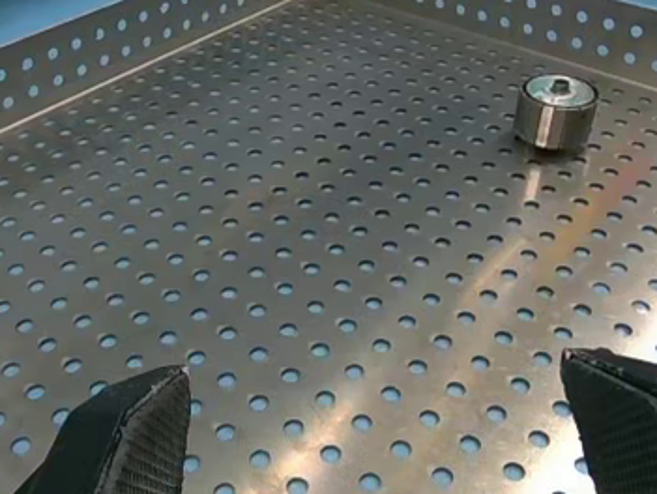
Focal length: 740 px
camera-to-spot at (519, 253) distance: 30 cm
line length the spot at (566, 479) to the spot at (128, 339): 16 cm
depth at the spot at (128, 339): 27 cm
the spot at (566, 479) compared to the spot at (128, 365), nearer: The spot at (566, 479)
camera depth of the spot at (399, 377): 25 cm
depth of the spot at (371, 113): 39 cm
the spot at (169, 88) camera distance: 42 cm
